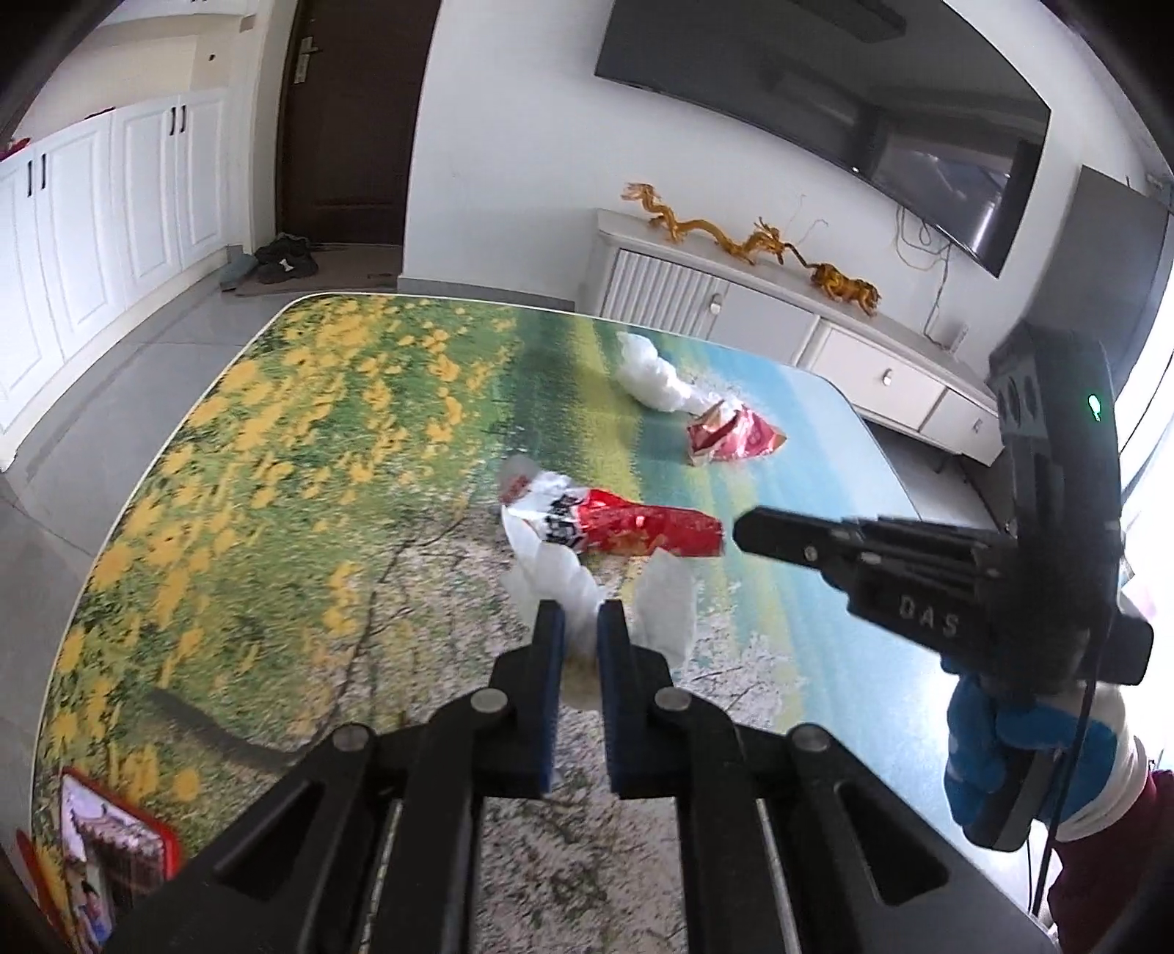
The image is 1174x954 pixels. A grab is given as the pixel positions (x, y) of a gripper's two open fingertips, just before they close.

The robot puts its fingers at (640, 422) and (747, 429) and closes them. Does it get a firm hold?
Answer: No

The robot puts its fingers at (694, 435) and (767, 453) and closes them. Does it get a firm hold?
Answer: No

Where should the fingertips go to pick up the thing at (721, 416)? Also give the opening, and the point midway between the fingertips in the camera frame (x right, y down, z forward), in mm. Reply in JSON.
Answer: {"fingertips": [[674, 435], [781, 453]], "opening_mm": 87, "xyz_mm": [102, -34, 294]}

